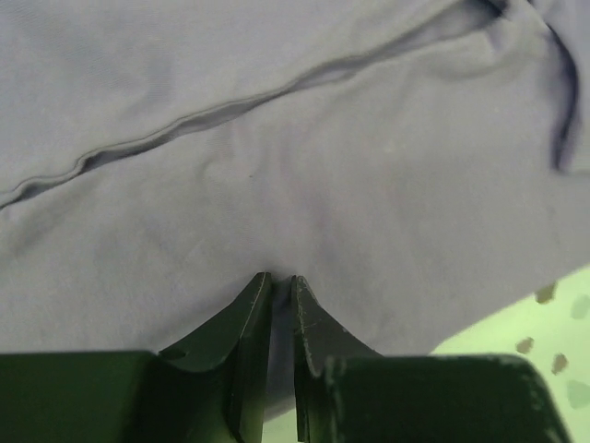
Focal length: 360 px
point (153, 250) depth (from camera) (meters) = 0.137
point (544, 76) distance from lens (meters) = 0.173
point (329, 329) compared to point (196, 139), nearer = point (329, 329)
